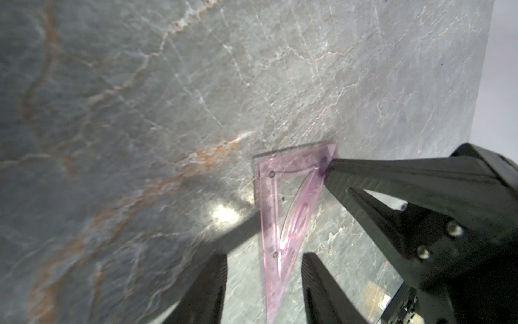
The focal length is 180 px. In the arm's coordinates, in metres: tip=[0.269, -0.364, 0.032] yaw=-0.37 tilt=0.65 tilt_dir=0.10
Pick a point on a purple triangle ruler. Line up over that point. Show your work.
Purple triangle ruler: at (283, 236)
Spot straight below the gripper: (248, 249)
Error right in the picture ≈ 0.026 m
Error up in the picture ≈ -0.002 m
Picture right, in the arm's axes = (cos(yaw), sin(yaw)) = (cos(-0.37), sin(-0.37)) = (0.932, -0.362)
Picture up, in the arm's axes = (-sin(yaw), cos(yaw)) = (0.362, 0.932)
Move = error right × picture right + error up × picture up = 0.026 × (0.932, -0.362) + (-0.002) × (0.362, 0.932) = (0.024, -0.011) m
Goal = tip + move = (0.269, -0.364) + (0.024, -0.011) = (0.293, -0.375) m
Distance to move = √(0.024² + (-0.011)²) = 0.026 m
Already lined up (within 0.02 m)? 0.026 ≥ 0.02, so no
